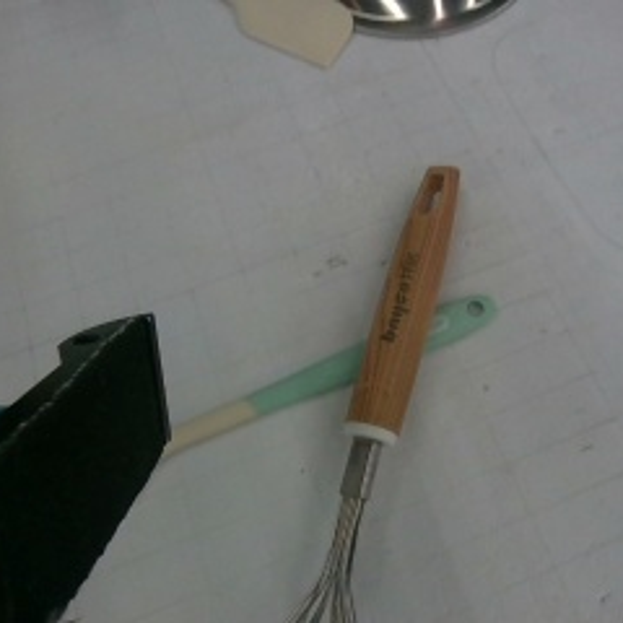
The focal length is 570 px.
> What's the wooden handle at pixel (411, 292)'s width?
0.8 inches
> How far is the wooden handle at pixel (411, 292) from me, looking through this camera?
8.5 inches
> depth from camera for the teal handle at pixel (465, 315)
9.1 inches
